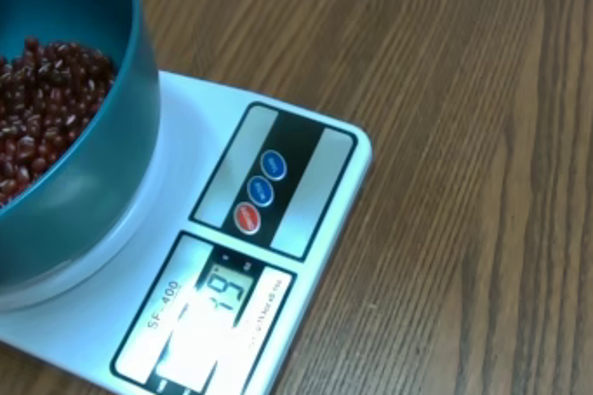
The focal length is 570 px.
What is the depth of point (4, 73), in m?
0.269
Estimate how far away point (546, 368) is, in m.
0.221
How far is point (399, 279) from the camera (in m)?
0.245
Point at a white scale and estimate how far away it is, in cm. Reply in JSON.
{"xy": [166, 315], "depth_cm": 23.6}
